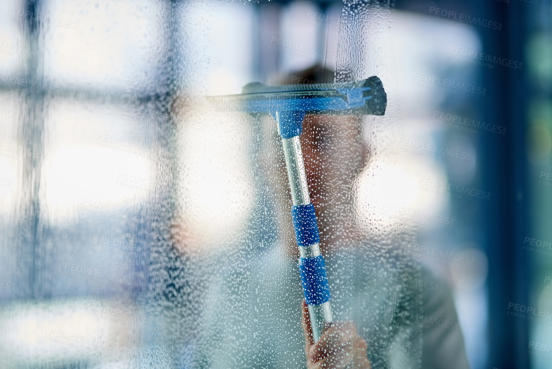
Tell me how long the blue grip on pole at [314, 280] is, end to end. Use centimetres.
5.7

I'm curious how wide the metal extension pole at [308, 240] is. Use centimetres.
2.4

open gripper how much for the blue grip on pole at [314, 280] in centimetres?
3.0

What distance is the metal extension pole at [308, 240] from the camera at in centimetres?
51.9

